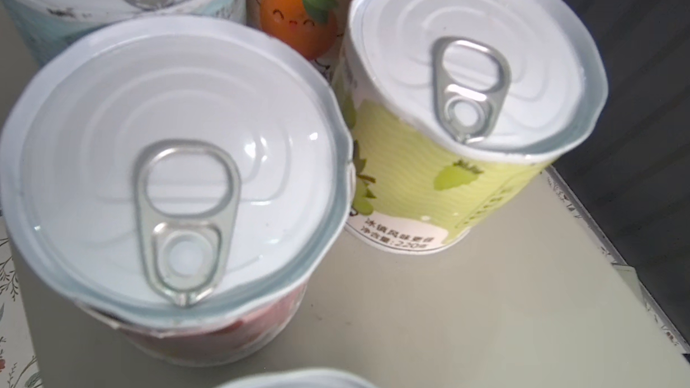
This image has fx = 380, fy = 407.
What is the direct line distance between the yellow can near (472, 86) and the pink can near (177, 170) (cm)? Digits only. 8.1
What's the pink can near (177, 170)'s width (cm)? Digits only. 7.3
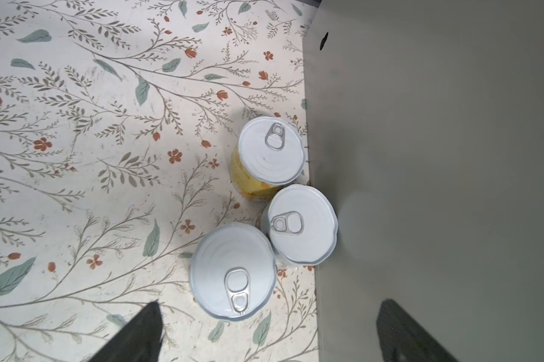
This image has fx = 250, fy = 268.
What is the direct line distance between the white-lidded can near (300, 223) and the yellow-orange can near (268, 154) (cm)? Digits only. 7.4
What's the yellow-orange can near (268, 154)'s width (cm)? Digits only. 7.2
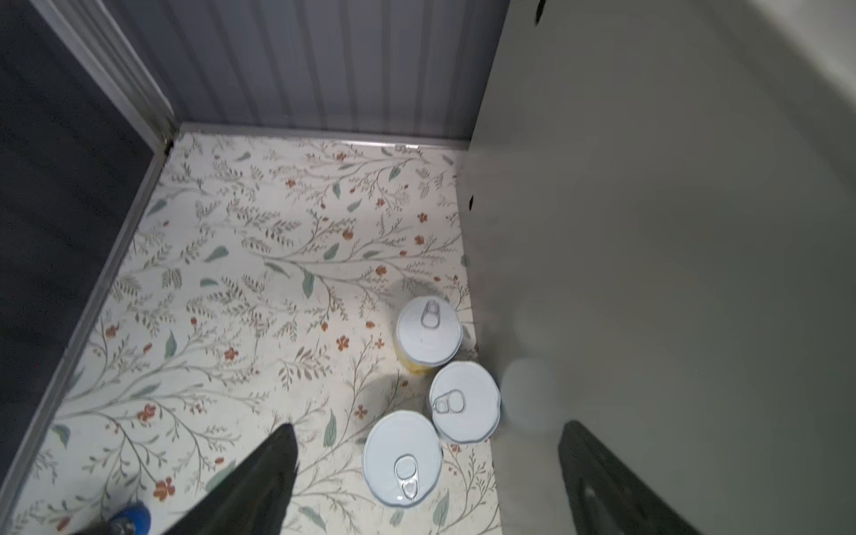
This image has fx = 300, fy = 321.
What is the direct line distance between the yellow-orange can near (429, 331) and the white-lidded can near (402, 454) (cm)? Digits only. 11.4
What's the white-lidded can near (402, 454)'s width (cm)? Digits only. 7.4
